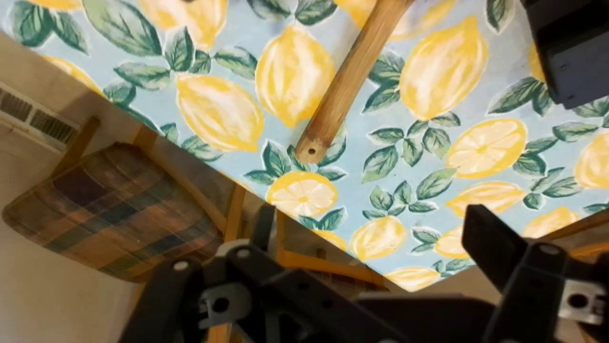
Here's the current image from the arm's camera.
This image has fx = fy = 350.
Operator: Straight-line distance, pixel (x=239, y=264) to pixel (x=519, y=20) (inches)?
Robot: 11.1
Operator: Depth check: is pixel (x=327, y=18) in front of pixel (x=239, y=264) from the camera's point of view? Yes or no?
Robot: No
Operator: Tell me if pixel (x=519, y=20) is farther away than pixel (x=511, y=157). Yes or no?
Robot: No
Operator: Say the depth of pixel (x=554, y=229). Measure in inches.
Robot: 17.8
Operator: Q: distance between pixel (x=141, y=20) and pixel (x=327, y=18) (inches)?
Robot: 5.4
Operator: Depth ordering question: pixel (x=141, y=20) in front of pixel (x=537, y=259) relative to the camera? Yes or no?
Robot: No
